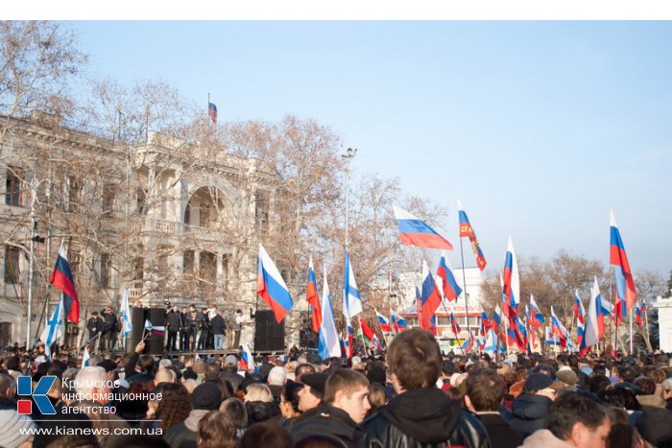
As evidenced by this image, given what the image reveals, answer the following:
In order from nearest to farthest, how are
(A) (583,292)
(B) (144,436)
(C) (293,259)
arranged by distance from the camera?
(B) (144,436)
(C) (293,259)
(A) (583,292)

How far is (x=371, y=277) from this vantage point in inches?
1533

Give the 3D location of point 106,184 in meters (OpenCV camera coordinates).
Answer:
(-9.80, -1.68, 31.58)

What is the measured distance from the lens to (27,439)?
3957 mm

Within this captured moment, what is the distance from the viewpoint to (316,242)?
37.6 metres

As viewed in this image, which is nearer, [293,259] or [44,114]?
[44,114]

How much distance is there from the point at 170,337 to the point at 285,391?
21.7m

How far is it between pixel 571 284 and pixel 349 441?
69800 millimetres

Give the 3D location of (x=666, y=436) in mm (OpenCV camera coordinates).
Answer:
(2207, 1416, 4941)

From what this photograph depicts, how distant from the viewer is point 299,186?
127 feet

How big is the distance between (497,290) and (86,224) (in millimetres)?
51115

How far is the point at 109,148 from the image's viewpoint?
31344 mm

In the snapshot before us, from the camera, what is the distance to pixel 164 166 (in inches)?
1258

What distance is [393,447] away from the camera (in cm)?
333

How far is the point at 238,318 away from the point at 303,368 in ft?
76.8

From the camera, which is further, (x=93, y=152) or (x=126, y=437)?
(x=93, y=152)

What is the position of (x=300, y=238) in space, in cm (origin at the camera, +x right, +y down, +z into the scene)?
(-180, 72, 3709)

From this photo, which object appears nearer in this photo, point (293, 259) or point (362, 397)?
point (362, 397)

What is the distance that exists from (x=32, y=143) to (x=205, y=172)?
8104 mm

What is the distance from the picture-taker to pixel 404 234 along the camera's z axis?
53.9 feet

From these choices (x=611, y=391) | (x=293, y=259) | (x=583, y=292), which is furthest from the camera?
(x=583, y=292)

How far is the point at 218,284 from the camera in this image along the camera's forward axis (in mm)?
35000

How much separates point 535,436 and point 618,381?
6895 mm
